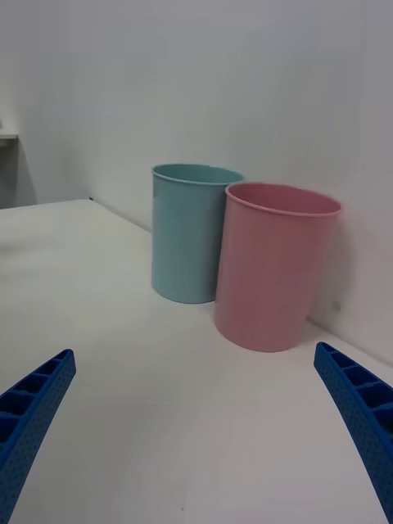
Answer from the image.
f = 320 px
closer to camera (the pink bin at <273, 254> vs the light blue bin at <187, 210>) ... The pink bin
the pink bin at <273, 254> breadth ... 14.3 cm
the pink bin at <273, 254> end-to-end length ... 26.5 cm
